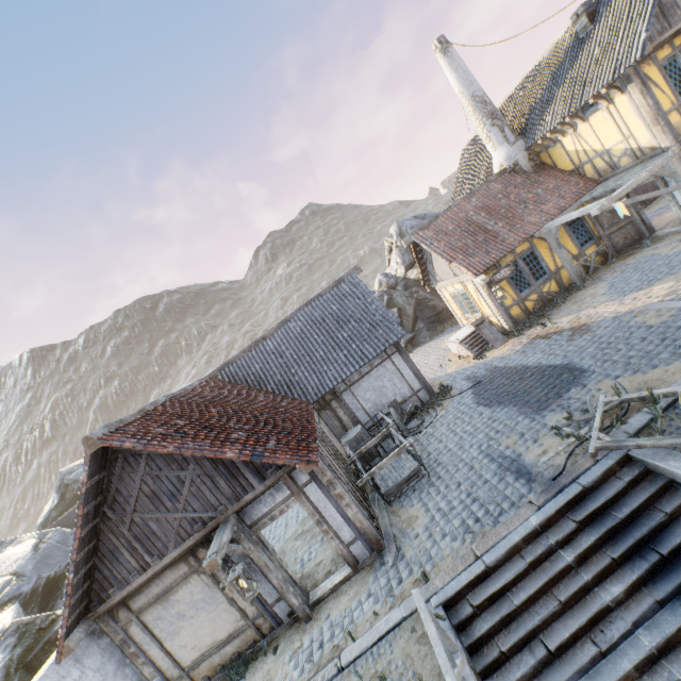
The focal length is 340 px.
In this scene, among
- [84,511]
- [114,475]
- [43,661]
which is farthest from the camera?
[43,661]

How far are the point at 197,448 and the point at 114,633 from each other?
490 cm

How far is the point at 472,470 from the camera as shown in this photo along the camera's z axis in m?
8.42

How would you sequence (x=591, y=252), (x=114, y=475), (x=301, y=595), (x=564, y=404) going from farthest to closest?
(x=591, y=252), (x=564, y=404), (x=301, y=595), (x=114, y=475)

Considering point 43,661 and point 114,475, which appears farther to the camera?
point 43,661

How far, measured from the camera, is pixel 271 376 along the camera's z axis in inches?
523

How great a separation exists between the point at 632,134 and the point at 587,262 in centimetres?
454

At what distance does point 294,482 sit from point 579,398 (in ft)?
23.2

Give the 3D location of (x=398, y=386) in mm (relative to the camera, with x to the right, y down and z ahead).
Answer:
(2273, 1814, 13344)

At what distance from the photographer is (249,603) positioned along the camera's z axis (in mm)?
7703

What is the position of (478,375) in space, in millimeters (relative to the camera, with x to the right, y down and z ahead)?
(5198, 1304, 12844)

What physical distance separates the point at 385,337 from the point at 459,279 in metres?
5.02

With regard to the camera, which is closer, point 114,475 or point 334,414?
point 114,475

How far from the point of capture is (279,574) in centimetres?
754

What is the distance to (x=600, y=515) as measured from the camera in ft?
19.4

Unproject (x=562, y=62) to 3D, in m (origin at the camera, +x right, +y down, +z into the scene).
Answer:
(8.98, -11.27, 13.79)

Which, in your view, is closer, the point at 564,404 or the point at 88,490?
the point at 88,490

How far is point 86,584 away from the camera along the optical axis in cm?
691

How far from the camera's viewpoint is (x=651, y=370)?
755cm

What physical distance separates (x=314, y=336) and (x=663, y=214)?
16267mm

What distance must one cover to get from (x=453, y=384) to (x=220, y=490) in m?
9.51

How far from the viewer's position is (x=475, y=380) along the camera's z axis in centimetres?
1263

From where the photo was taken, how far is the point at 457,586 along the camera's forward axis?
6023 millimetres
